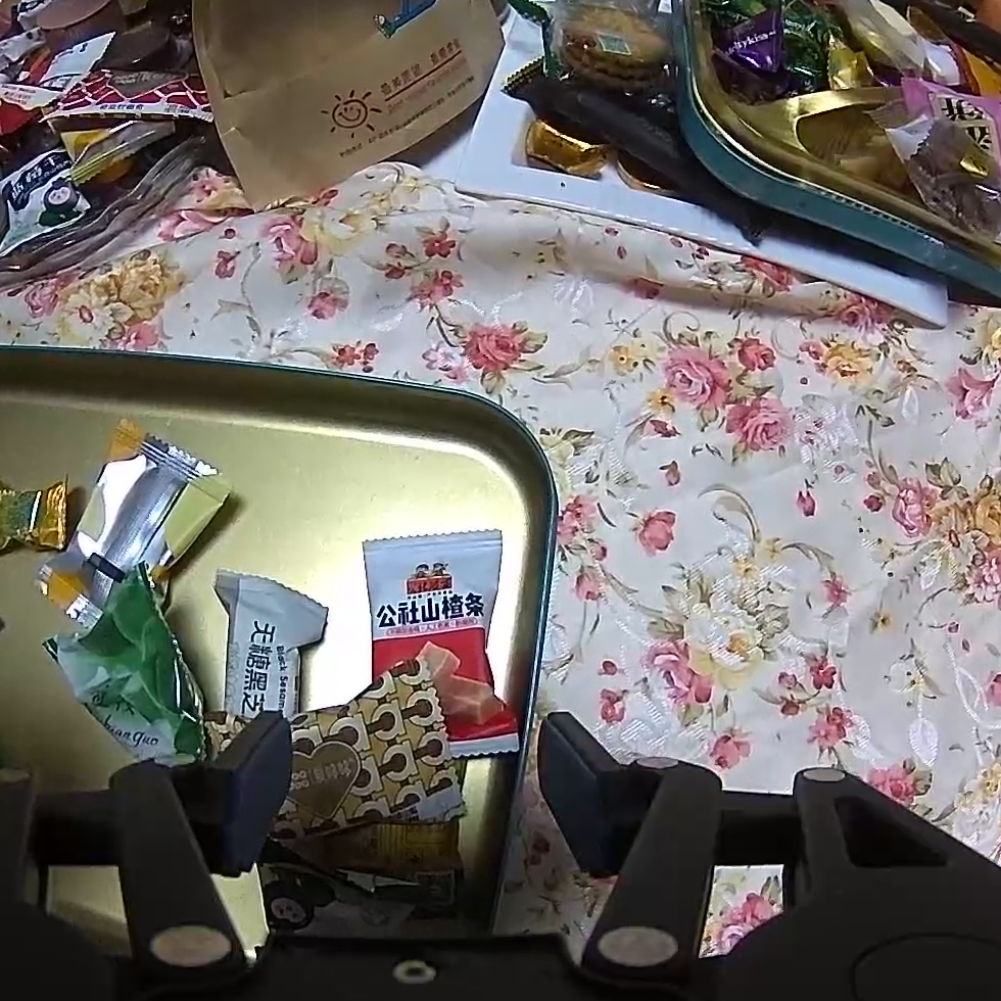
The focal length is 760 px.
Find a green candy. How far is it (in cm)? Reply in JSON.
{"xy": [125, 667], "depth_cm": 22.6}
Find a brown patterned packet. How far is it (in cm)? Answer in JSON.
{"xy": [369, 759], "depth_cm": 21.3}
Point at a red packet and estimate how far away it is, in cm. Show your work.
Position in the image: (431, 588)
Opposite edges: (372, 653), (486, 642)
Size in pixels = √((486 - 372)² + (653 - 642)²) = 115 px
Actual size ≈ 3.7 cm
Depth = focal length · actual size / size in pixels = 760 · 3.7 / 115 = 24.5 cm
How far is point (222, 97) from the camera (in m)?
0.261
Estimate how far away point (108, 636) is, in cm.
22.7
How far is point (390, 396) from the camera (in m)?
0.254
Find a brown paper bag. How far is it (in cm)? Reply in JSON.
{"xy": [346, 31], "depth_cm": 25.4}
